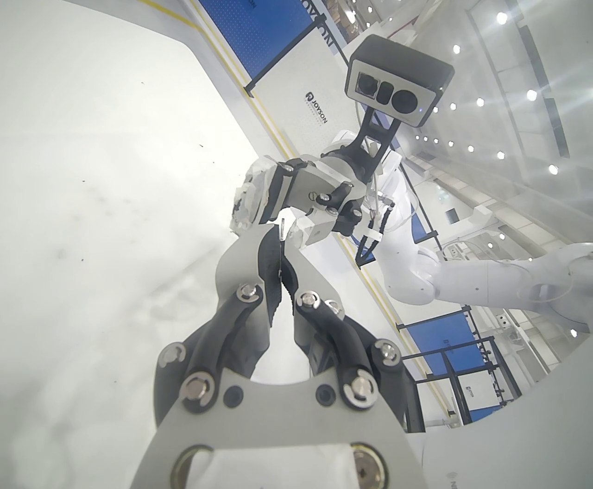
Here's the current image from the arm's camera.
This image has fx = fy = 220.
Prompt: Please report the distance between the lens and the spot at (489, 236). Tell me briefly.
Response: Looks like 521.2 centimeters.

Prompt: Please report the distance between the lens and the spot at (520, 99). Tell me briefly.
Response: Looks like 371.9 centimeters.

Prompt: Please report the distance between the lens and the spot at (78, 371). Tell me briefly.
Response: Looks like 17.2 centimeters.

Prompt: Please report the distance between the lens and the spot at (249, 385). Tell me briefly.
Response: Looks like 6.8 centimeters.

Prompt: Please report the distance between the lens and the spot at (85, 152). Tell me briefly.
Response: Looks like 24.1 centimeters.

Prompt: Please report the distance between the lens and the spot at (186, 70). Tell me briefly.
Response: Looks like 49.9 centimeters.

